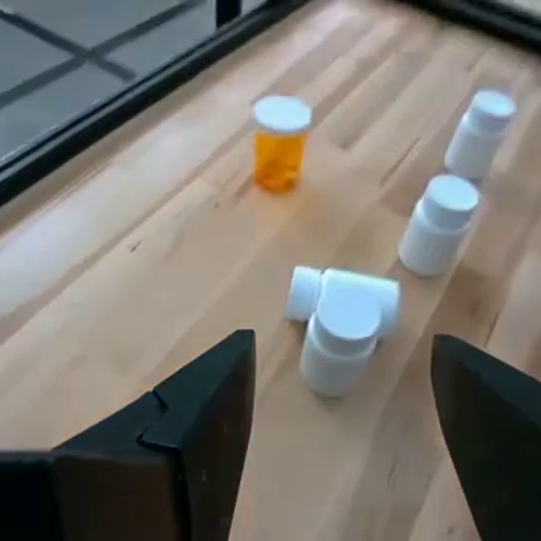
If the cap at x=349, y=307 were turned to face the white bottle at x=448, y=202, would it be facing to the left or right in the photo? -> right
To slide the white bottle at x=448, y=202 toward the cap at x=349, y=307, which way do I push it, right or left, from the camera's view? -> left
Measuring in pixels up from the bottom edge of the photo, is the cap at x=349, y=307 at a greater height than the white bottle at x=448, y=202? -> no
